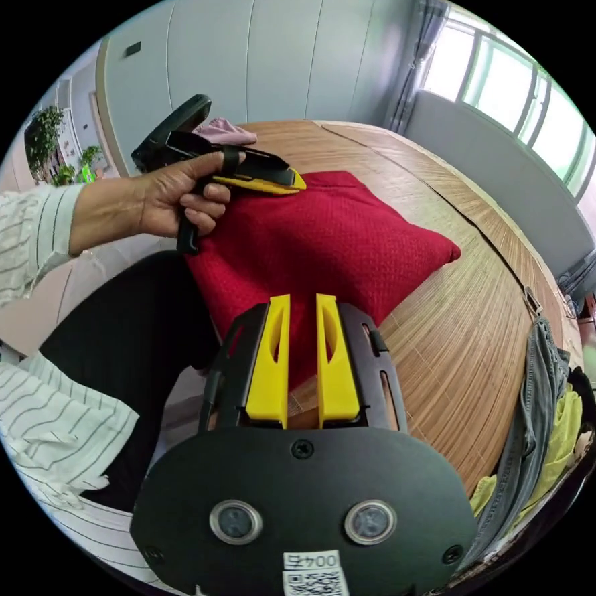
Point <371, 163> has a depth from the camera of 55.6 centimeters.
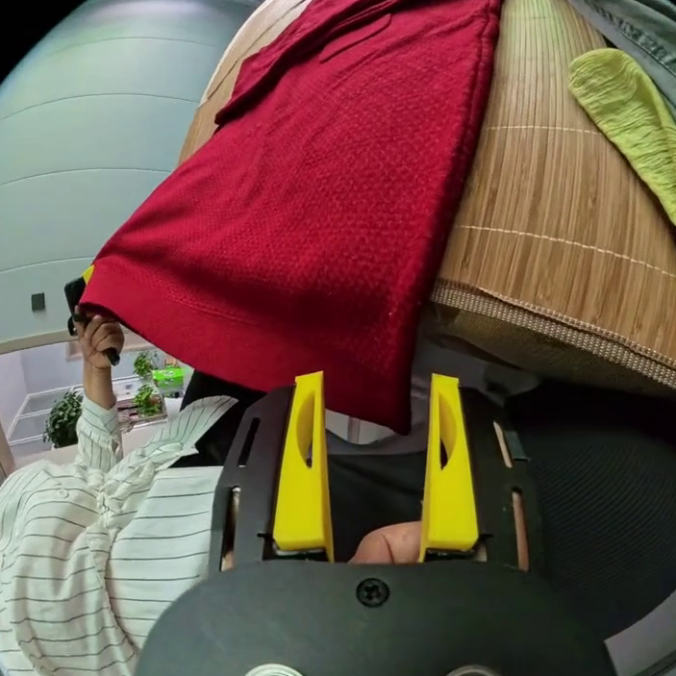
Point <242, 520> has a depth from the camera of 6.0 centimeters.
